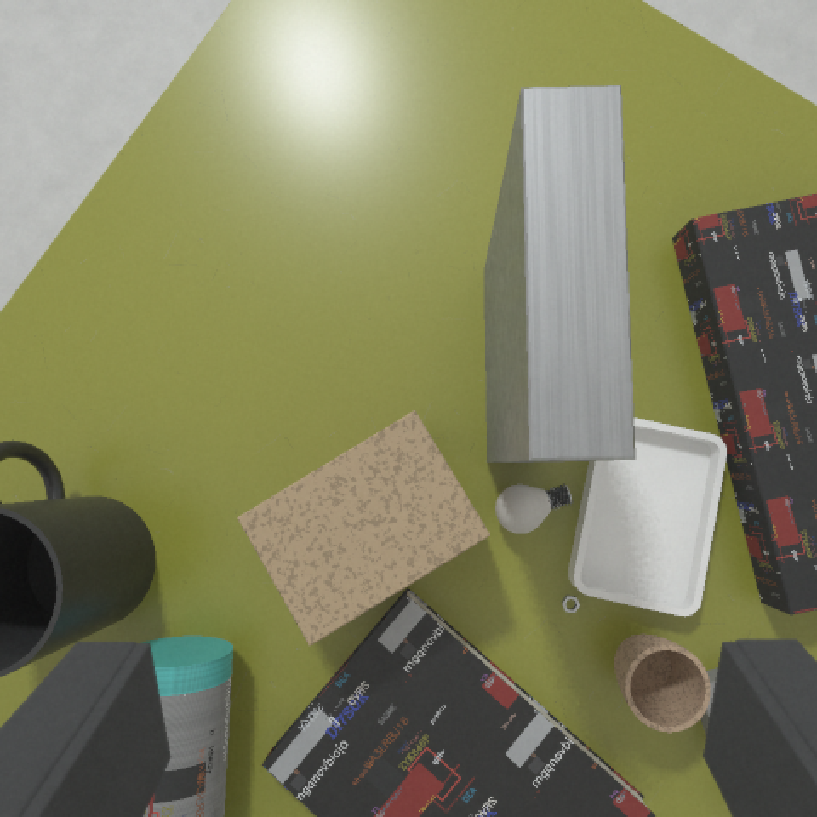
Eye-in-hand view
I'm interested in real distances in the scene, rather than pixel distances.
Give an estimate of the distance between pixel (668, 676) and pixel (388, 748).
0.176 meters
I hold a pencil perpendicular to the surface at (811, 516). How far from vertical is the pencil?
0°
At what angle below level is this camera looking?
84°
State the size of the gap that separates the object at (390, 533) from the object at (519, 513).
0.009 meters
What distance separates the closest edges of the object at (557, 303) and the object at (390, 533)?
0.023 meters
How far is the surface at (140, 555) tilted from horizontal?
90°
